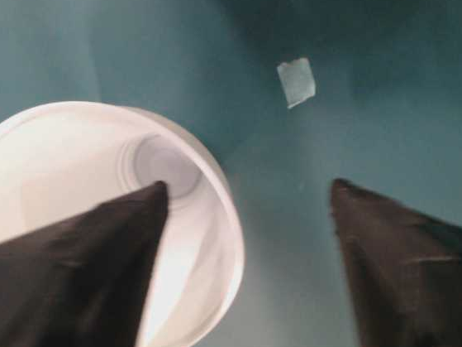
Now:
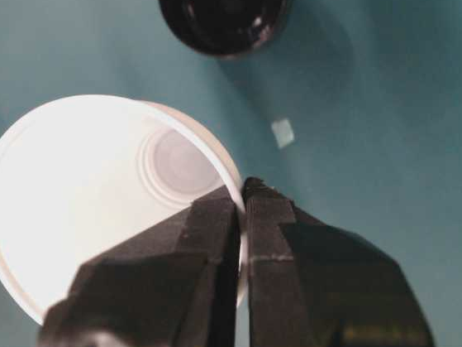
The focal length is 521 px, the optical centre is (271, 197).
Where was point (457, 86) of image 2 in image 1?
out of view
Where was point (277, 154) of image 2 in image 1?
[283, 117]
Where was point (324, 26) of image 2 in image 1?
out of view
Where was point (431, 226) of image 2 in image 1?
out of view
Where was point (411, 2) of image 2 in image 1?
out of view
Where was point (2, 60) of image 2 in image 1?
out of view
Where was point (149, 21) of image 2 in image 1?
out of view
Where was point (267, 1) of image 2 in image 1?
out of view
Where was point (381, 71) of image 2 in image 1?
out of view
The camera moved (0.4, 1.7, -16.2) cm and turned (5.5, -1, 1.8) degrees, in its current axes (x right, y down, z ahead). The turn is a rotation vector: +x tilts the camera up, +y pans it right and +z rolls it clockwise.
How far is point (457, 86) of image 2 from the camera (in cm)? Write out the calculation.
Same point in image 1: out of view, so can't triangulate
Estimated depth ≈ 34.8 cm
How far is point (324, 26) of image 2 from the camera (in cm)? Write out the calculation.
Same point in image 1: out of view, so can't triangulate
Estimated depth ≈ 34.5 cm
